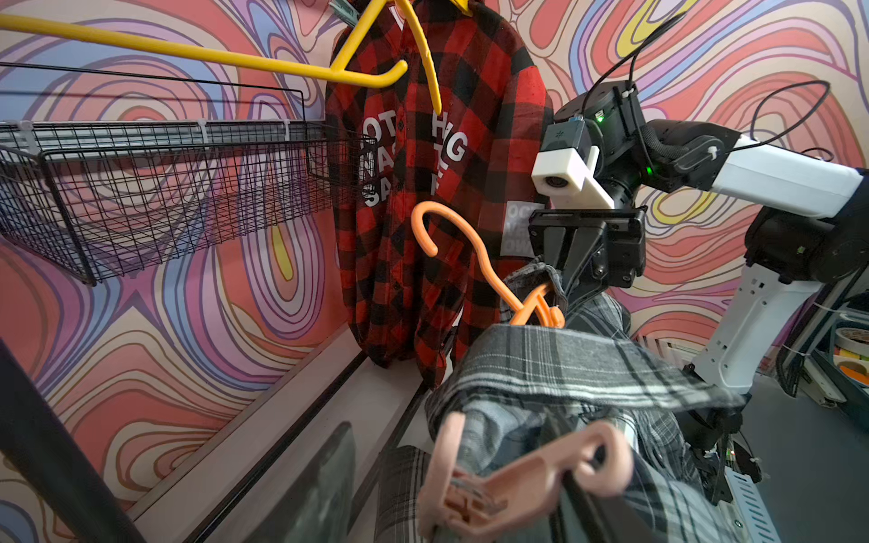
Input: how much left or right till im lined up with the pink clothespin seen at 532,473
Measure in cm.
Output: About 2.5 centimetres right, I think.
